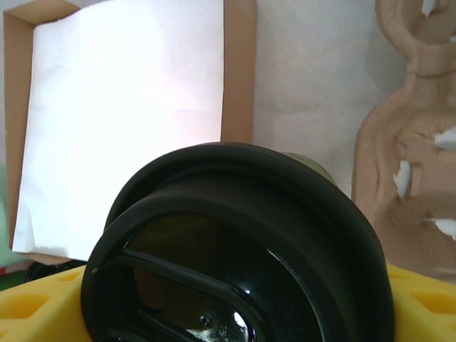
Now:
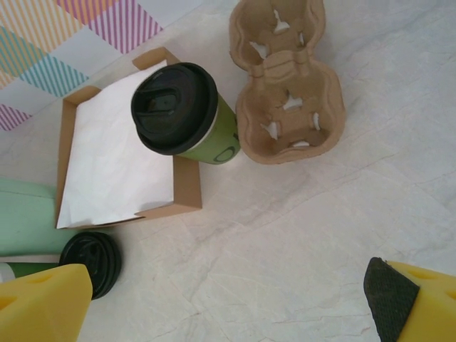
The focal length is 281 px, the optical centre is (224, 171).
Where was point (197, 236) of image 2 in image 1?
hidden
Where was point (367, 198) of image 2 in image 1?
out of view
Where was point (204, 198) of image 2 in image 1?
hidden
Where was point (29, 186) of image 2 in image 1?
out of view
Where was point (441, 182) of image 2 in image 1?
out of view
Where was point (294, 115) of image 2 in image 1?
out of view
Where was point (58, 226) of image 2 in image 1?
[14, 249]
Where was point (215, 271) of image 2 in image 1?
out of view
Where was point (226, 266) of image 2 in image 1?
out of view
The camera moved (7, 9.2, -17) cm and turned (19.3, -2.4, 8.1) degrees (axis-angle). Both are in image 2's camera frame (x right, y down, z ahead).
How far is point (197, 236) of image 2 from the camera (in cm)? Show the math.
Same point in image 1: hidden, so can't triangulate
Estimated depth ≈ 34.4 cm
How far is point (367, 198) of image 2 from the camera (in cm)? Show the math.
Same point in image 1: out of view, so can't triangulate
Estimated depth ≈ 26.8 cm
